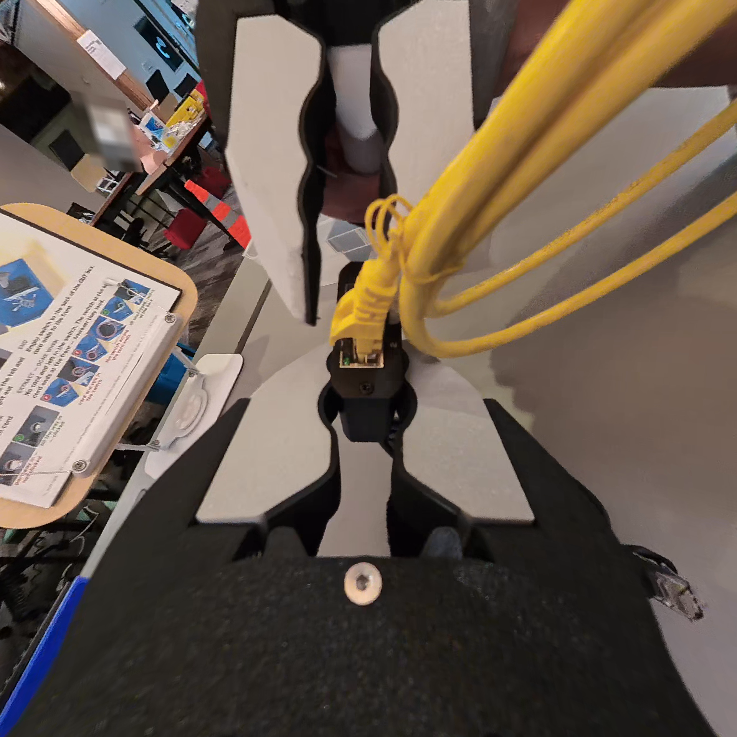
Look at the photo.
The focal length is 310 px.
- What distance separates the switch located at 365,382 from the camera?
a. 1.9cm b. 9.2cm c. 4.2cm
- b
- What's the camera's distance to the yellow plug located at 365,307?
a. 7.3cm b. 2.5cm c. 5.1cm d. 3.6cm
- a
- How much distance separates the camera from the spot at pixel 92,261?
a. 39.2cm b. 61.7cm
- a
- Check whether the distance from the camera to the spot at pixel 90,527 is below 90cm.
a. No b. Yes
- a
- Estimate the distance that separates the switch located at 365,382 and the yellow plug located at 365,307.
a. 1.3cm b. 2.7cm c. 0.7cm
- b
- More than 120cm between the camera and the spot at pixel 24,668?
a. No b. Yes
- b
- Need to know the nearer one: the spot at pixel 471,48 or the spot at pixel 146,92.
a. the spot at pixel 471,48 b. the spot at pixel 146,92
- a
- How much distance lies between the spot at pixel 116,484 and the spot at pixel 146,92, point to point?
a. 149.8cm b. 537.8cm c. 283.9cm
- b
